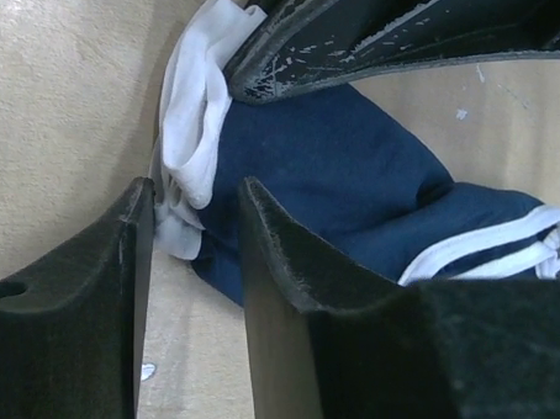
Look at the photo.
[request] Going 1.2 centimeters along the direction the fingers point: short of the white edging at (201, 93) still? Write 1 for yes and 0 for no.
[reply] 1
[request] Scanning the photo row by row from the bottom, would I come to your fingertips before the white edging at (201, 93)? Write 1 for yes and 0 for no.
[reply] 1
